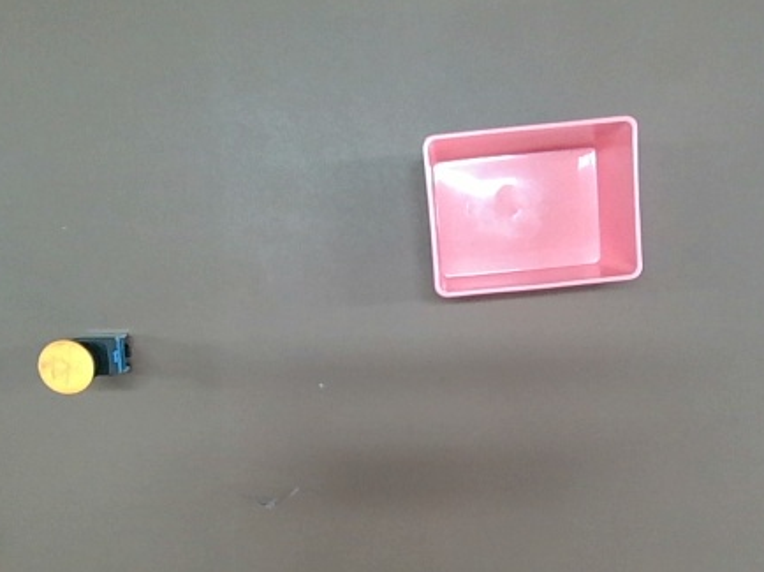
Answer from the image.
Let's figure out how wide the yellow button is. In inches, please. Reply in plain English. That'd be about 1.5 in.
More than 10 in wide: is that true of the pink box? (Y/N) N.
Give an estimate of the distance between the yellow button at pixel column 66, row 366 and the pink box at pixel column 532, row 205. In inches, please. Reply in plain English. Roughly 14.4 in in a straight line.
